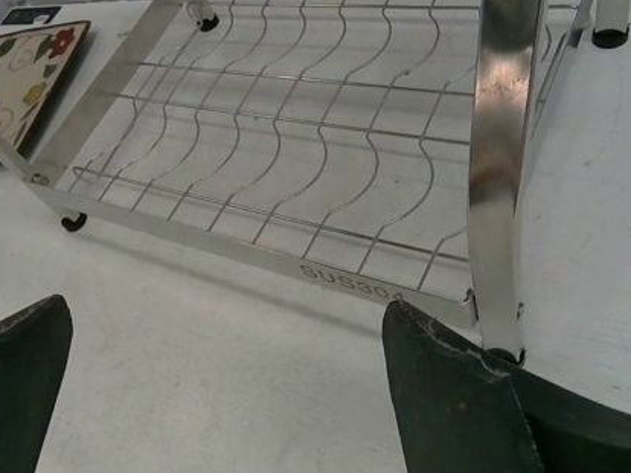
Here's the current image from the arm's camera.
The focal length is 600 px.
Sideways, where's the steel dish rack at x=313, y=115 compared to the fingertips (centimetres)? Estimate: 5.6 cm to the right.
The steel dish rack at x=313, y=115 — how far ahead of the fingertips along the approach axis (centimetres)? Looks like 31.8 cm.
